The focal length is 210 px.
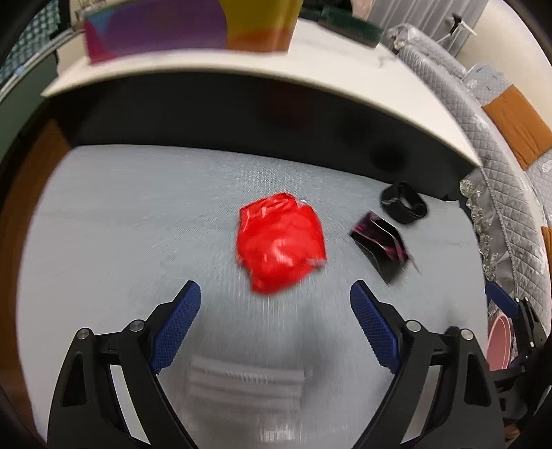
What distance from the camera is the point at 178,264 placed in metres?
0.157

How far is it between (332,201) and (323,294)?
0.310ft

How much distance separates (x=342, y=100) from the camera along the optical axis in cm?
15.3

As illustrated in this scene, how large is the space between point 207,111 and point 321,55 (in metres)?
0.144

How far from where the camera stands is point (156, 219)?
0.167 metres

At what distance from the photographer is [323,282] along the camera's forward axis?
0.581ft

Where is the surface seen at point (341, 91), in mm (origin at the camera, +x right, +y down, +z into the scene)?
(54, -112, 147)

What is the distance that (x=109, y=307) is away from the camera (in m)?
0.127

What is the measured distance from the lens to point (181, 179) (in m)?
0.188

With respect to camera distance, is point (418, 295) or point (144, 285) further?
point (418, 295)

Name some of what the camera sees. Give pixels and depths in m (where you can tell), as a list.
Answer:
- red crumpled wrapper [281,244]: 0.153 m
- grey bench [114,225]: 0.155 m
- pink bin [502,344]

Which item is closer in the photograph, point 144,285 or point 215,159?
point 144,285

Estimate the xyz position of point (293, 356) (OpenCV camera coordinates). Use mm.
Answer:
(13, 105, 146)

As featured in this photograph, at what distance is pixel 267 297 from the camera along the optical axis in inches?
6.39

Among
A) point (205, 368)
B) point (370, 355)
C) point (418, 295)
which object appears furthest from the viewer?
point (418, 295)

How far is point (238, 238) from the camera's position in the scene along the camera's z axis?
0.163 m

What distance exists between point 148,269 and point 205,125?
0.141 metres

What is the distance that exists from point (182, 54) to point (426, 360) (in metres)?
0.252
